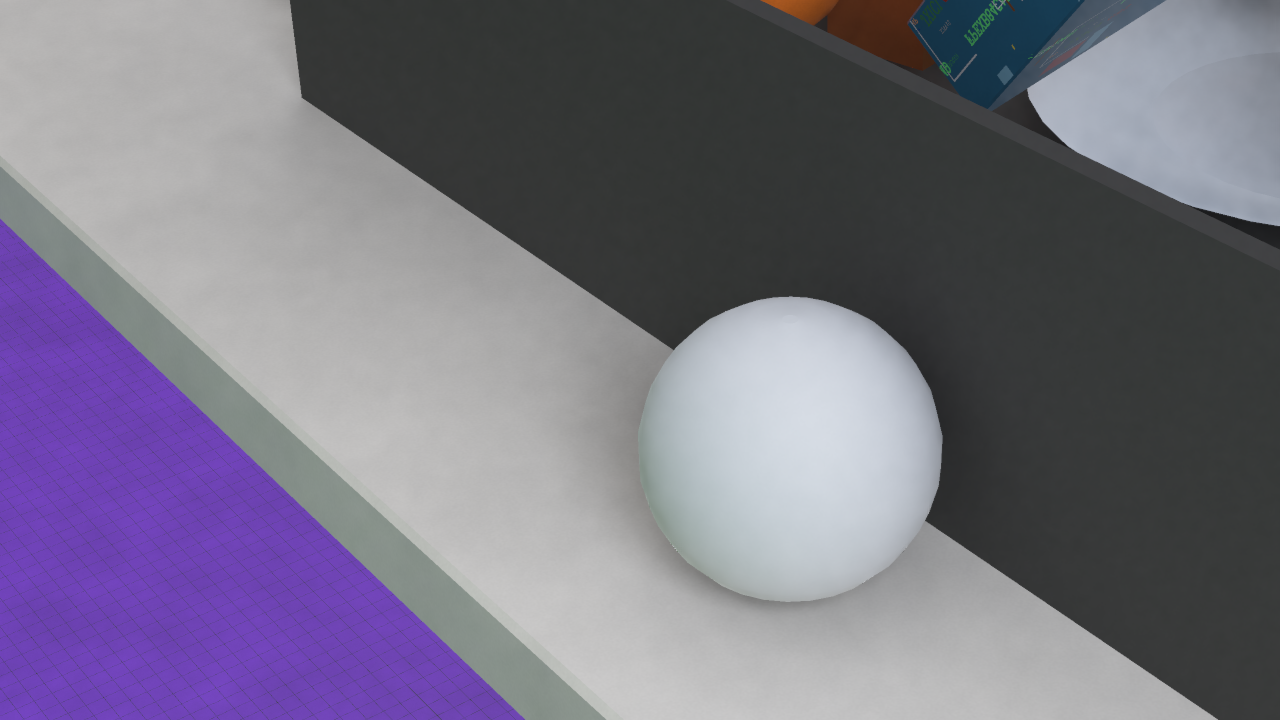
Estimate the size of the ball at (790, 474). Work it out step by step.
Physical size ≈ 7.3 cm
Endpoints: (790, 297), (790, 601)
Size in pixels = 601 - 297 = 304 px
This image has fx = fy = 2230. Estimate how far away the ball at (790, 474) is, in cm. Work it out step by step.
Depth = focal length · physical size / size in pixels = 2230 · 7.3 / 304 = 53.5 cm
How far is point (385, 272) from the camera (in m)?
0.704
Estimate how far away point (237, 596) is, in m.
1.588
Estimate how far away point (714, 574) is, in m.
0.538
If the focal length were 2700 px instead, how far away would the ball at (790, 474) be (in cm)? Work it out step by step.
Depth = focal length · physical size / size in pixels = 2700 · 7.3 / 304 = 64.8 cm
